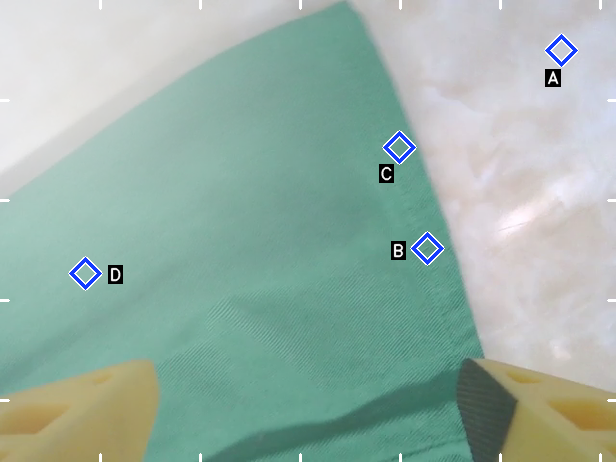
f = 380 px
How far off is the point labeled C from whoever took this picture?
0.166 m or so.

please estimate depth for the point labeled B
0.177 m, roughly.

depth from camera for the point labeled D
About 0.171 m.

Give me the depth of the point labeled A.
I'd say 0.162 m.

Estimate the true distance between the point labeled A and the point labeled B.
Roughly 0.103 m in a straight line.

